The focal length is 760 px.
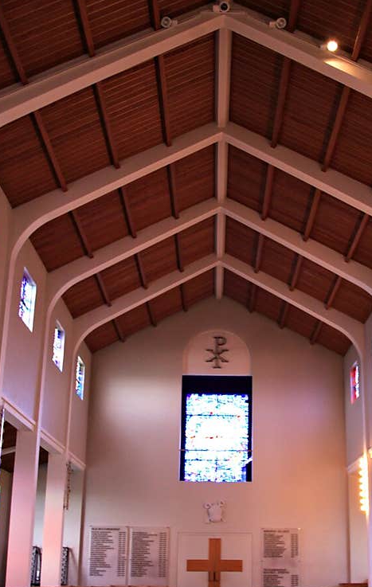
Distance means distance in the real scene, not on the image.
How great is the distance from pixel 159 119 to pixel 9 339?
15.4 ft

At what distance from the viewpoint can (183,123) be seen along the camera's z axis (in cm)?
1451

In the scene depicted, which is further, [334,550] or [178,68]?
[334,550]

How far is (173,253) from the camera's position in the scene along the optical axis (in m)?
18.7

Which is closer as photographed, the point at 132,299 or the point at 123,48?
the point at 123,48

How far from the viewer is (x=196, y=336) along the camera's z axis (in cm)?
2142

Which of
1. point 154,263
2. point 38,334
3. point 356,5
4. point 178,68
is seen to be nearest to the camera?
point 356,5

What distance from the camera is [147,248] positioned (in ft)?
58.6

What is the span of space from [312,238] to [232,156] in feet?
7.92

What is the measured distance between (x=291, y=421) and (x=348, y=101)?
10.3m

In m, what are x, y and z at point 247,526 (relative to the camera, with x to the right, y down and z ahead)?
(1.59, 6.08, 19.34)

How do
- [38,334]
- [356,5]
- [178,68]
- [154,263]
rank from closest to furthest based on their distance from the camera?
[356,5] < [178,68] < [38,334] < [154,263]

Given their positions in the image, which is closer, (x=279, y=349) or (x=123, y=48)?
(x=123, y=48)

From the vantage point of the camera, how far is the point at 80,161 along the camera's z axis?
13.9 meters

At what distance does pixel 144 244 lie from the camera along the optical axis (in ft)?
55.0

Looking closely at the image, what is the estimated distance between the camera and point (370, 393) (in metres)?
17.5

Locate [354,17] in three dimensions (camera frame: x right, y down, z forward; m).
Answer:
(2.30, -3.73, 10.76)

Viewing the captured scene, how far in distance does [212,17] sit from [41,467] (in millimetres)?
13778

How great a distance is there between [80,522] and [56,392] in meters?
4.39

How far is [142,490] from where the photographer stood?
19767 mm

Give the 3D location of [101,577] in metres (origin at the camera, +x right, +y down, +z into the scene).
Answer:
(-2.19, 7.32, 19.14)

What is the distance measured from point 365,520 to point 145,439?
6.14 meters

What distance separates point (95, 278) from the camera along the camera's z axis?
17.8 m
